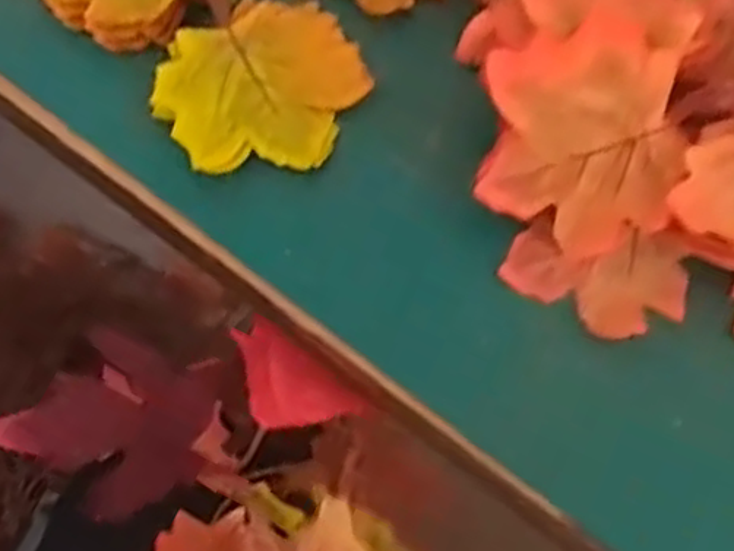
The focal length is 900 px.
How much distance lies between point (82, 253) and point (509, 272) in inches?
30.54

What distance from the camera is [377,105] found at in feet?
1.414

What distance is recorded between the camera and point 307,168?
0.405 meters

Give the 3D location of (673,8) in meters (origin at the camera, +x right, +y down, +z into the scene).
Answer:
(0.124, -0.109, 0.374)

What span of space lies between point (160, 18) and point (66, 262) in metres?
0.685

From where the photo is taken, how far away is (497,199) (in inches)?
15.53

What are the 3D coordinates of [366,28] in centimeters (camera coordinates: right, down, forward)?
(-0.1, -12.2, 44.7)

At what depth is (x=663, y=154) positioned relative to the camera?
1.214 feet

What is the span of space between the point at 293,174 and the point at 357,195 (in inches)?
1.22

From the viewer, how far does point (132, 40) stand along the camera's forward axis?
42.4 centimetres

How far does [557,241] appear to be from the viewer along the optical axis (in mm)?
403

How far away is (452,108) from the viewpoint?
1.416 ft

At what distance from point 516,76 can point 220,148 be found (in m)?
0.134

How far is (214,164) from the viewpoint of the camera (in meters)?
0.399

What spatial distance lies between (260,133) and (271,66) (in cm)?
3.5

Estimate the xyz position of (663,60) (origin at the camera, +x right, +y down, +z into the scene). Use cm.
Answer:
(12.0, -8.8, 37.4)

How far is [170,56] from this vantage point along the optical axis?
1.383 feet

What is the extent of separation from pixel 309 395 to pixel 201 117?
0.454ft
